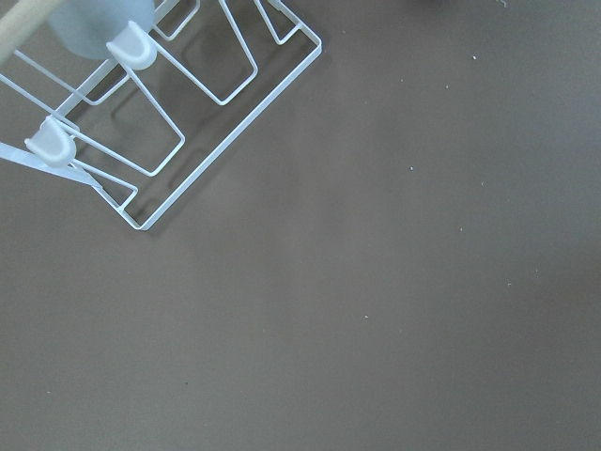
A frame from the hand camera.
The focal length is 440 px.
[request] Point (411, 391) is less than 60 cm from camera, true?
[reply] yep
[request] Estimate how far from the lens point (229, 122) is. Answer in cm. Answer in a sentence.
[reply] In this image, the depth of point (229, 122) is roughly 38.7 cm.
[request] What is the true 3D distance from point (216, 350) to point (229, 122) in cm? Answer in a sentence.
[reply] Taking depth into account, point (216, 350) and point (229, 122) are 20.0 cm apart.
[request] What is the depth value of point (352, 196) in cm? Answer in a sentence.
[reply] Relative to the camera, point (352, 196) sits at a depth of 37.7 cm.
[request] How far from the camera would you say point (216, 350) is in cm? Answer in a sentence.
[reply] The estimated depth of point (216, 350) from the camera is 37.7 cm.
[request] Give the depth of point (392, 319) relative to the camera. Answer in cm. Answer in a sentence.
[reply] The camera sees point (392, 319) at a depth of 36.9 cm.
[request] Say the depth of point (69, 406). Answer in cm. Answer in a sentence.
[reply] From the lens, point (69, 406) is about 38.2 cm away.
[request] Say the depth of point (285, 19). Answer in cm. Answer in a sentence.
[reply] The depth of point (285, 19) is 38.9 cm.
